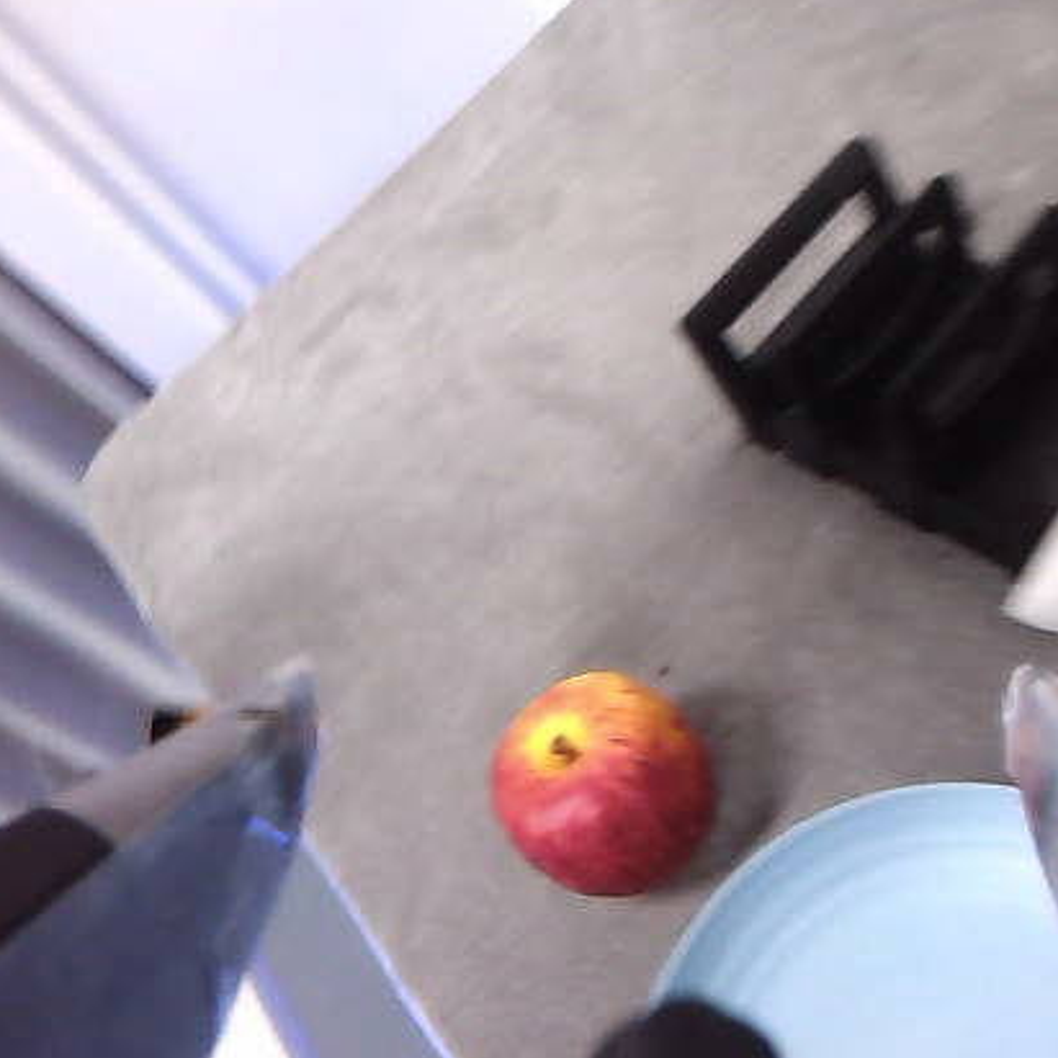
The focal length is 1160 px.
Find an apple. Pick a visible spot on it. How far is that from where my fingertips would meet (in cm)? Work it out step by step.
Where the fingertips would meet: at (668, 701), depth ≈ 13.4 cm
Apple: at (603, 781), depth ≈ 37.6 cm
Forward = object depth − fingertip depth = 37.6 − 13.4 = 24.2 cm
Right of the fingertips ≈ -2.1 cm
Down from the fingertips ≈ 7.2 cm
Distance = √(forward² + right² + down²) = √(24.2² + (-2.1)² + 7.2²) = 25.3 cm
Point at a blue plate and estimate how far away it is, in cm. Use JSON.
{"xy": [907, 958], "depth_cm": 35.9}
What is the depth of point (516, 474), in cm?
57.5
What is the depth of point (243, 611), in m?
0.605
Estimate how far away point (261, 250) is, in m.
1.112
